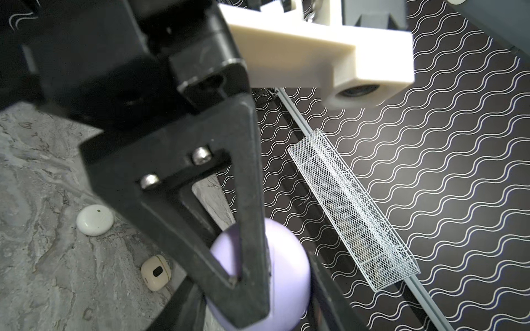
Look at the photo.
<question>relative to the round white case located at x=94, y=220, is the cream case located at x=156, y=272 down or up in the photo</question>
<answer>down</answer>
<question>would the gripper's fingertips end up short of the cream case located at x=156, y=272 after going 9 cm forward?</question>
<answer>yes</answer>
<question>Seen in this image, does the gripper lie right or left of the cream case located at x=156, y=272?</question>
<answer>right</answer>
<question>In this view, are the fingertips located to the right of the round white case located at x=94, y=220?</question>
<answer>yes</answer>
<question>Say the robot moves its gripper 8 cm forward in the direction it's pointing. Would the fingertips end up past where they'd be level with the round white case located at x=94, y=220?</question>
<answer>no</answer>
